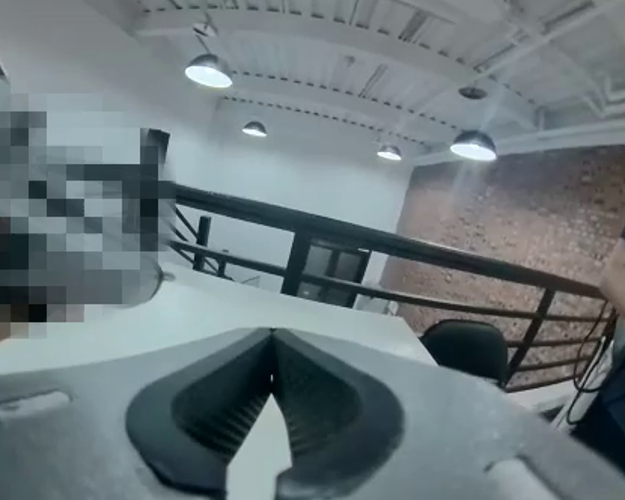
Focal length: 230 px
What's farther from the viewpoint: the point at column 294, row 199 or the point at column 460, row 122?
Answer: the point at column 294, row 199
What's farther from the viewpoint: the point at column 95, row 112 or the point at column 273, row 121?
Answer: the point at column 273, row 121
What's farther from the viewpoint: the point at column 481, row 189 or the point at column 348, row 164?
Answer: the point at column 348, row 164
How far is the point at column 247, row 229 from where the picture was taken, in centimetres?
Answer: 505 centimetres
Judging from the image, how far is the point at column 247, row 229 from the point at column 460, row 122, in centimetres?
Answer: 500 centimetres
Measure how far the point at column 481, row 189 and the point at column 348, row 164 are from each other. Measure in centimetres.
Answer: 305 centimetres
